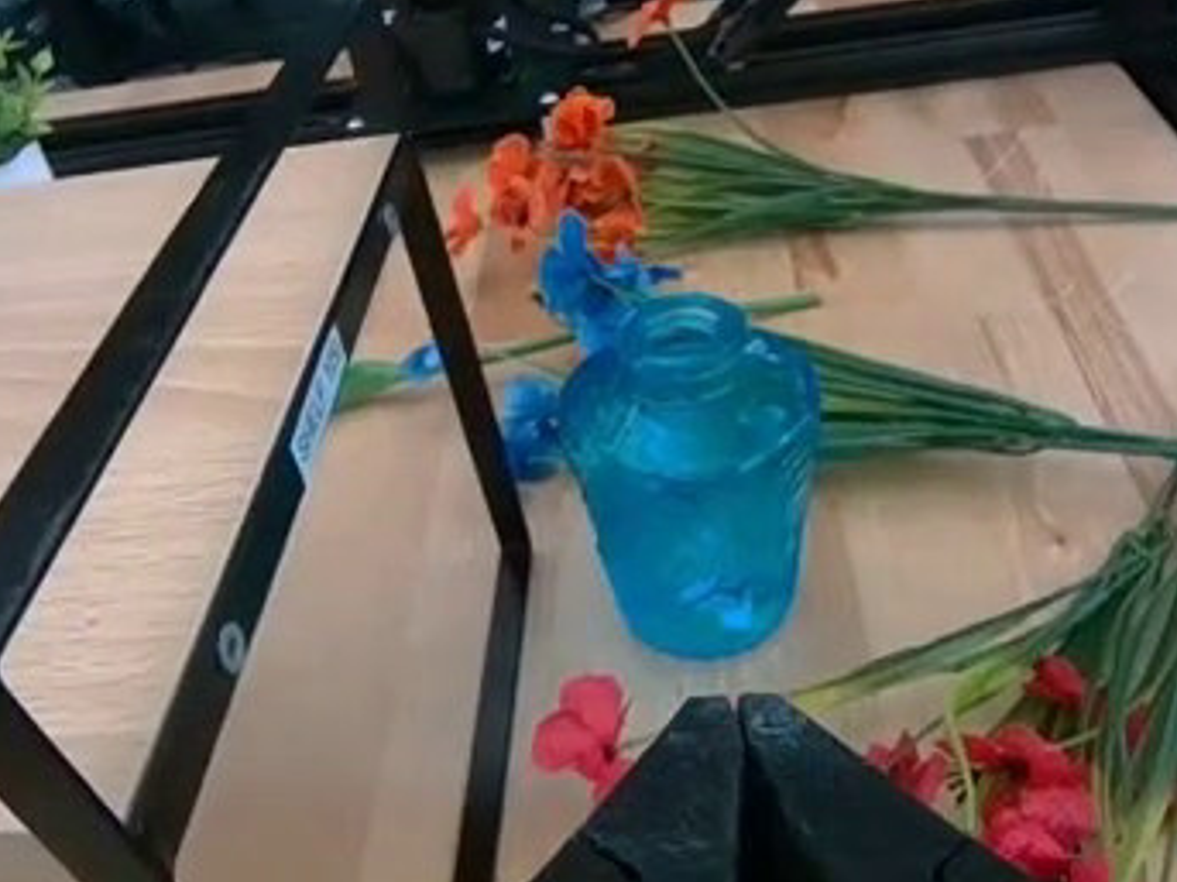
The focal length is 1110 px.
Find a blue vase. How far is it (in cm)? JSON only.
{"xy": [691, 410], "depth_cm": 28.5}
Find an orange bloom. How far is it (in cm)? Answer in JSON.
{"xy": [581, 114], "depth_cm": 54.3}
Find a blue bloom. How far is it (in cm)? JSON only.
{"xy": [530, 392], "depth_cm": 43.6}
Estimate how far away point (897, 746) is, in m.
0.285
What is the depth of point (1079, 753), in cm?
27.0
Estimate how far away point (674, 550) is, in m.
0.303
